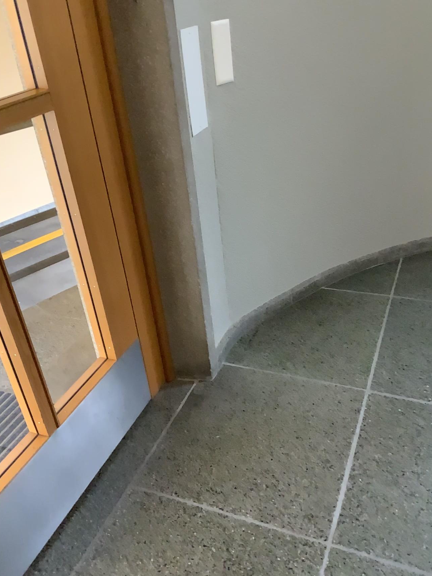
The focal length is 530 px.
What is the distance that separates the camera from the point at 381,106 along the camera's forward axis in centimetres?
251

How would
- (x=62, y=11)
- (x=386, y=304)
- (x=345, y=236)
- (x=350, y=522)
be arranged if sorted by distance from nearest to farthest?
(x=62, y=11) → (x=350, y=522) → (x=386, y=304) → (x=345, y=236)

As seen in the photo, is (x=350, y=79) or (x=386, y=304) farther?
(x=386, y=304)

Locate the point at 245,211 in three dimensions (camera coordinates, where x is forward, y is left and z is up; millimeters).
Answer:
(2278, -127, 326)

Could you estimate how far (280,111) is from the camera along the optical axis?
222cm

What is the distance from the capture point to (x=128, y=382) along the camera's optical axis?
1969 millimetres

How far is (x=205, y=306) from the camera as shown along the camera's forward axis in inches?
81.2

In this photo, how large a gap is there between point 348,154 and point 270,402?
4.10ft

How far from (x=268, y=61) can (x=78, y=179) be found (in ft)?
3.21

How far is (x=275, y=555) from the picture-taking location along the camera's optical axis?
59.9 inches

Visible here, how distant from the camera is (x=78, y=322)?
8.93 ft

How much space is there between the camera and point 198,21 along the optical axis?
1.78 metres

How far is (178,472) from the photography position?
1819 millimetres

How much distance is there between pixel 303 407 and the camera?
2.04 m

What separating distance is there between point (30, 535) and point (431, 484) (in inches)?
48.7

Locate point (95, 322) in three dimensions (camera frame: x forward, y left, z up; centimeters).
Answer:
(183, 41, -12)

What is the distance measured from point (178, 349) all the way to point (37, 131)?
3.33 feet

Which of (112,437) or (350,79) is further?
(350,79)

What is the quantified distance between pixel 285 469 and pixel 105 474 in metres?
0.62

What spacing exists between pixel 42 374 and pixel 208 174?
1.12 meters

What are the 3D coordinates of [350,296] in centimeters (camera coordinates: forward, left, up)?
(267, -68, -5)

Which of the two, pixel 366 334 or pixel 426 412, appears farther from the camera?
pixel 366 334

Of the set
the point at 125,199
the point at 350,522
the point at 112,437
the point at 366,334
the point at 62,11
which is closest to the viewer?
the point at 62,11
